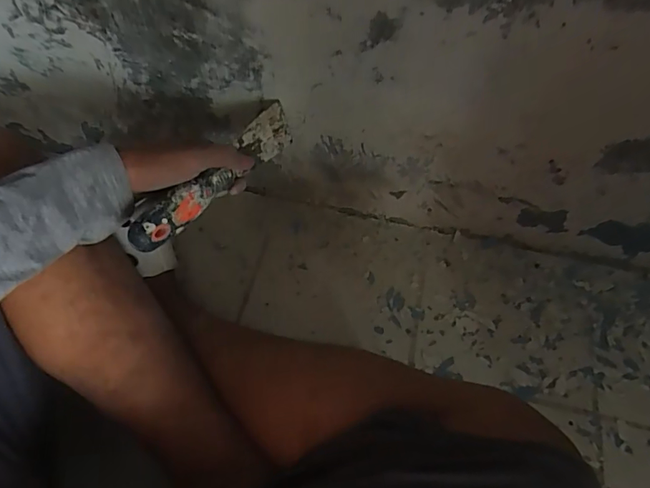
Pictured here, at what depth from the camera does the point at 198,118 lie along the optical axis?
1.748 ft

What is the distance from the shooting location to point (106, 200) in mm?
386

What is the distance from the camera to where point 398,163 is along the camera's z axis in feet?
1.701

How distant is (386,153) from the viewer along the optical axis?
0.511m

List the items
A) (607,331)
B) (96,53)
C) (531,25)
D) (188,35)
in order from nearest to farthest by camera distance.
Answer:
(531,25) < (188,35) < (96,53) < (607,331)

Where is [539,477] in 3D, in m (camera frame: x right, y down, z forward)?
(0.122, 0.132, 0.263)

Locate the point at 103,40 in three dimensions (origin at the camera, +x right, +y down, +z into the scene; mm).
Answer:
(-223, -205, 468)

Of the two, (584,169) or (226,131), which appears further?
(226,131)

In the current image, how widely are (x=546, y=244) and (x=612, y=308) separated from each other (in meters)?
0.106

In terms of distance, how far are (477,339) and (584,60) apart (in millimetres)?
311

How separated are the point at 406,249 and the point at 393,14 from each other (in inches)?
11.95

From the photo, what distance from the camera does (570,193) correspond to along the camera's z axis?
49.3 cm

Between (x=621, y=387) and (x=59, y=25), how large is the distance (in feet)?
2.319

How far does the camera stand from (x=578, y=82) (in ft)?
1.252

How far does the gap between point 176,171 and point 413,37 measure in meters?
0.229

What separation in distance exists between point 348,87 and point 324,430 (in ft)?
1.007

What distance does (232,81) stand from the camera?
0.474 meters

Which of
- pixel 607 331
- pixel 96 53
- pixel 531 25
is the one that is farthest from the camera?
pixel 607 331

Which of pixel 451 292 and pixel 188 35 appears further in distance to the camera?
pixel 451 292

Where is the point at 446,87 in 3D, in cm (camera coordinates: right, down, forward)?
(11.0, -14.1, 41.7)

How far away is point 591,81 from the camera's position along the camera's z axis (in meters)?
0.380

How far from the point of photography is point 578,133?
1.397 feet

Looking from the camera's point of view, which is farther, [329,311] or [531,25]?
[329,311]
